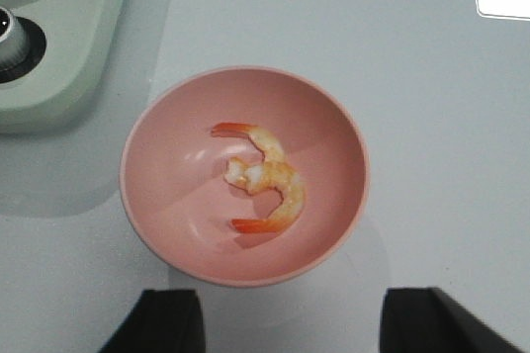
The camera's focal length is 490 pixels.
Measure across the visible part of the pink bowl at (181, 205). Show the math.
Actual size ~ 13.5 cm
Edge pixels: (120, 176), (368, 176)
Apparent size = 368 - 120 = 248 px
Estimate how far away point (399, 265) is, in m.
0.310
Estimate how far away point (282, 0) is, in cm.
40.6
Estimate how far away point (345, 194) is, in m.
0.287
